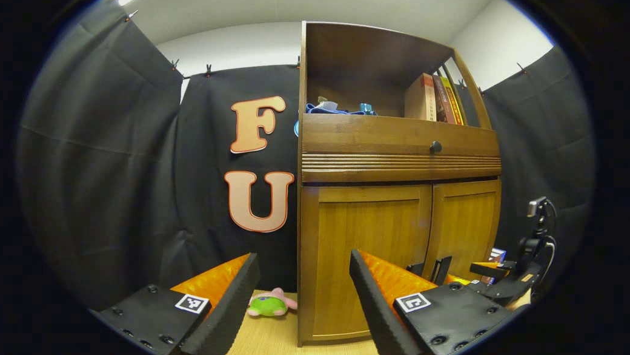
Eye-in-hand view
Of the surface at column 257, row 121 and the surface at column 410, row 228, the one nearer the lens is the surface at column 410, row 228.
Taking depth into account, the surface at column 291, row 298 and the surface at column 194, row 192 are 76 cm apart.
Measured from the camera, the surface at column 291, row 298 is 78 cm away.
